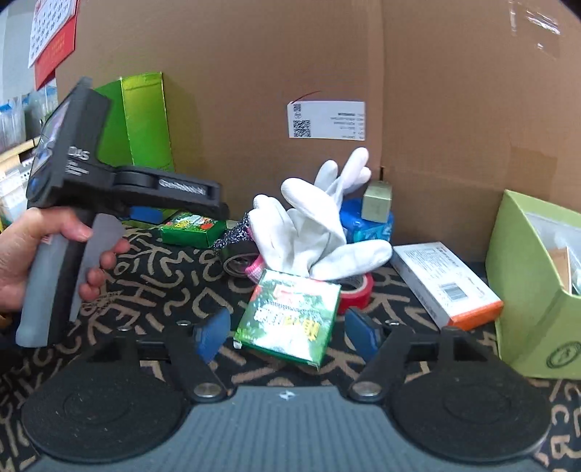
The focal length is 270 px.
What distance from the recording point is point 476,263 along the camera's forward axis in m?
0.259

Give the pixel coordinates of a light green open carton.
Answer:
[534,291]

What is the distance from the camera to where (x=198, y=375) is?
0.061 meters

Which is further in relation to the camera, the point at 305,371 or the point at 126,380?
the point at 305,371

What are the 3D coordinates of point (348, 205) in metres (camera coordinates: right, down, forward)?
(0.062, -0.039, 0.255)

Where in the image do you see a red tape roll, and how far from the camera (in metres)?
[358, 291], 0.210 metres

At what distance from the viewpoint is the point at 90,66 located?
1.014ft

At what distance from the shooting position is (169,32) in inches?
9.62

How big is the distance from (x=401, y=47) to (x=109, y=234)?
0.302m

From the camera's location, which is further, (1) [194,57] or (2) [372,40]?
(1) [194,57]

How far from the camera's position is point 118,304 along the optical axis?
0.220m

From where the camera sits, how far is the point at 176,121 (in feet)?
1.031

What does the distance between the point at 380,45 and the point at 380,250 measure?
19.4cm

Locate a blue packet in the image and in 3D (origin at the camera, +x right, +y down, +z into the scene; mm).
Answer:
[367, 225], at (73, -17, 231)

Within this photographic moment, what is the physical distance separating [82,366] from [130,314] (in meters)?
0.182

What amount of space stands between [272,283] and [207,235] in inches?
6.66

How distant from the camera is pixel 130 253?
0.292 m

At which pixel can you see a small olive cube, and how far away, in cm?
[378,202], 21.7 cm

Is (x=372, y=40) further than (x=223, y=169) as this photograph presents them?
No

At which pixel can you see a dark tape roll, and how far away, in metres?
(236,261), 0.246 metres

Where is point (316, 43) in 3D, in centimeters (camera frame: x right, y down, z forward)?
(3.1, -19.8, 21.0)

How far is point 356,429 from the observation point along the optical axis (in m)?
0.043

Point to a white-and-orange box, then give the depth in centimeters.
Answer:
[447,287], 20.3 centimeters
